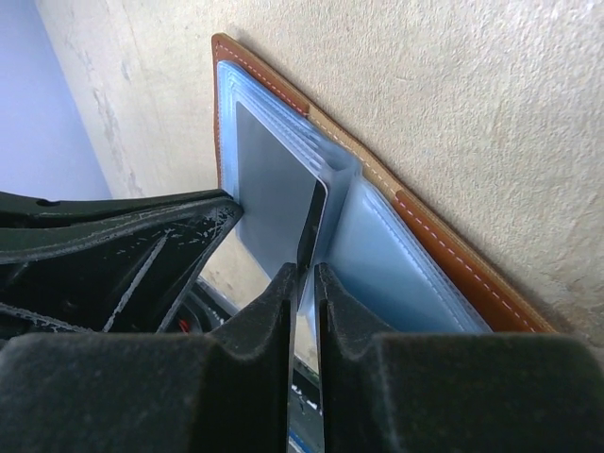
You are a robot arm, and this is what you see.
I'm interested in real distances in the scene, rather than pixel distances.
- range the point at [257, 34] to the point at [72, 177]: 23 inches.
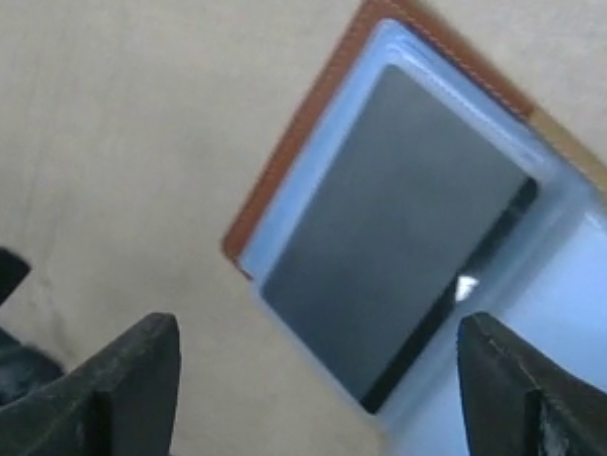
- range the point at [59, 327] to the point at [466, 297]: 9 inches.
